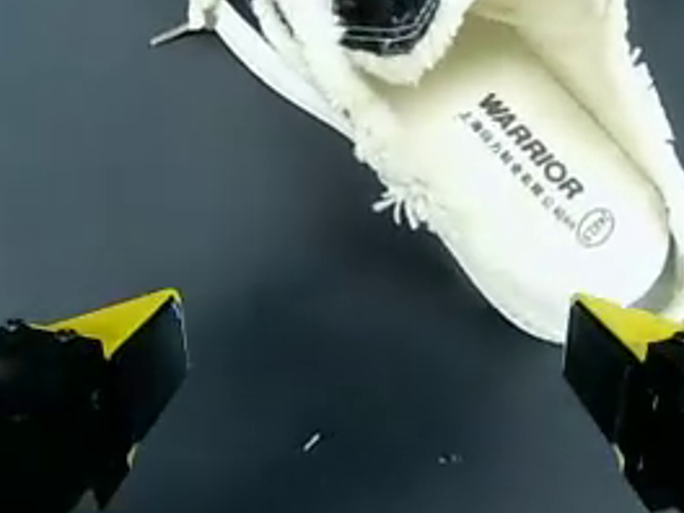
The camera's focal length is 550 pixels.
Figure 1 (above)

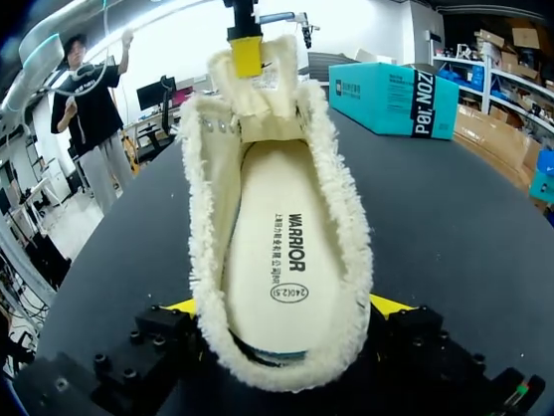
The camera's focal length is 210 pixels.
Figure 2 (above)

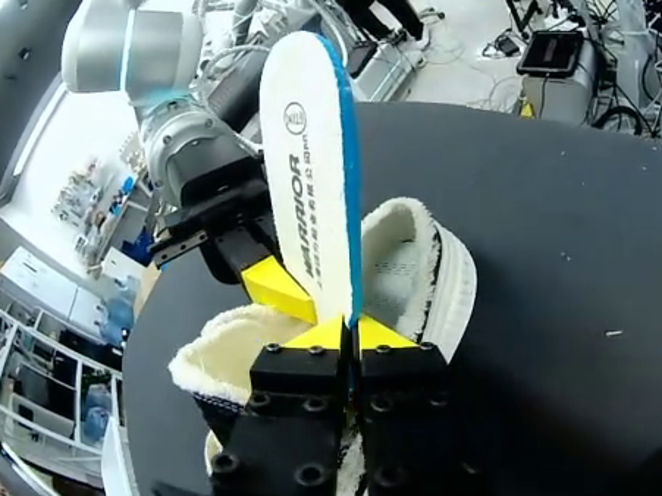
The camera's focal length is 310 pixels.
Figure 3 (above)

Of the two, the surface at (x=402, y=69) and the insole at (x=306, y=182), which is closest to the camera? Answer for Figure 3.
the insole at (x=306, y=182)
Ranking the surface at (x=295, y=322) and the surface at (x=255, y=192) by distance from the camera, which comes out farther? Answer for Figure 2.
the surface at (x=255, y=192)
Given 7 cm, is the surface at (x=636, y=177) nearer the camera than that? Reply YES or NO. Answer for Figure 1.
NO
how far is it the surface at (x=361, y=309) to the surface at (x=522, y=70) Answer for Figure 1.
10.9 cm
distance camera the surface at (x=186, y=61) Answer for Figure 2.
238.3 cm
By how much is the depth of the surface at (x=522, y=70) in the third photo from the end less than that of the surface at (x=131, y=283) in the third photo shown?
279.3 cm
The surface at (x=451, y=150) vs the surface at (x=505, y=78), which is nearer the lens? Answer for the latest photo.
the surface at (x=451, y=150)
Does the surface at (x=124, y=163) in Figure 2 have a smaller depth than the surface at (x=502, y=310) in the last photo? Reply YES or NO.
NO
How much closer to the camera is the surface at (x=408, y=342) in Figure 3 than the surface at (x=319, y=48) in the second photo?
235.4 cm
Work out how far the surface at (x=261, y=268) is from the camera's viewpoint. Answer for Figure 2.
9.6 cm
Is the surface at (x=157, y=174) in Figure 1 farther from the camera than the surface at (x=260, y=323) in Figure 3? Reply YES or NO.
YES
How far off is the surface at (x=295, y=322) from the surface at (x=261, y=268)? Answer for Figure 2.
3.2 cm
